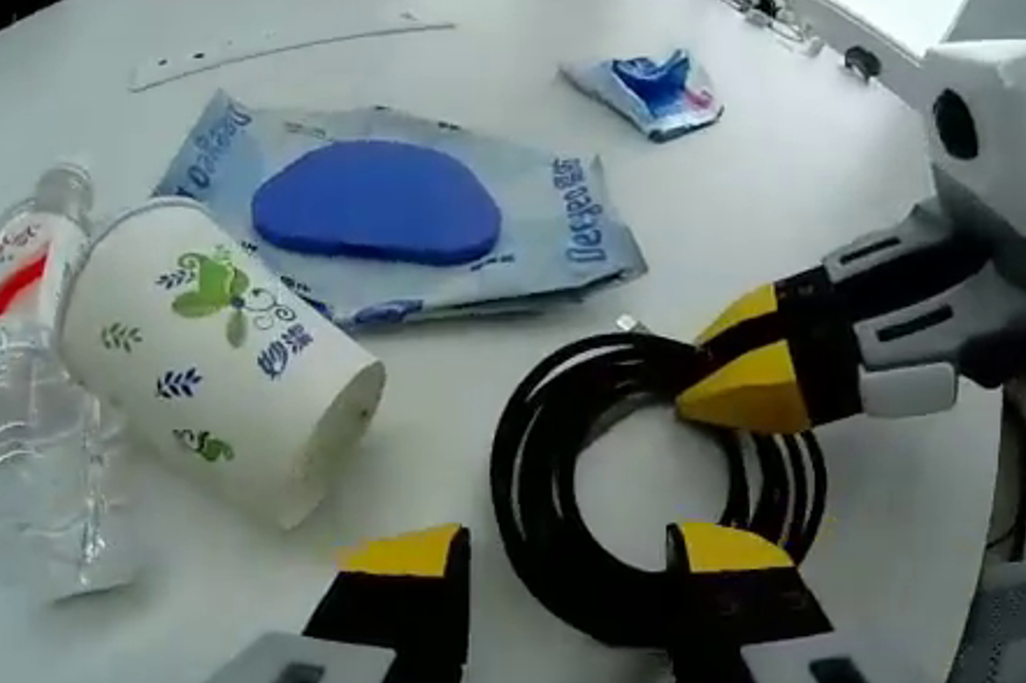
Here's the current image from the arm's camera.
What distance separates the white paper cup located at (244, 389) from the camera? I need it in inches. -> about 3.4 inches
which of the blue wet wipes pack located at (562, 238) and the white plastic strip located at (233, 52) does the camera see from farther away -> the white plastic strip
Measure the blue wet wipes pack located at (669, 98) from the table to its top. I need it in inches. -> about 1.3 inches
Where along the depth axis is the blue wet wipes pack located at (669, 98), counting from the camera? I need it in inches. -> about 14.9 inches
